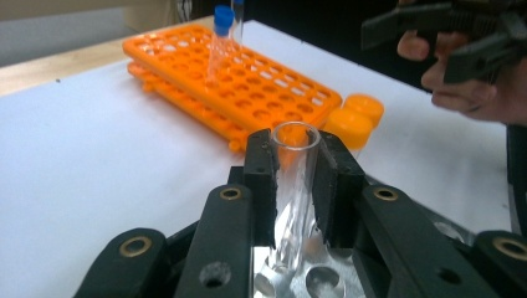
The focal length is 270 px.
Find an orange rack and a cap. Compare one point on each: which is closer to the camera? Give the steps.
Orange rack: at (262, 96), depth ≈ 28.2 cm
Cap: at (361, 102), depth ≈ 14.2 cm
Compare the depths: 14.2 < 28.2
Closer: cap
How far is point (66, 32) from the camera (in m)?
1.791
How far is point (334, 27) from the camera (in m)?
1.065
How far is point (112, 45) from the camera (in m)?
0.444
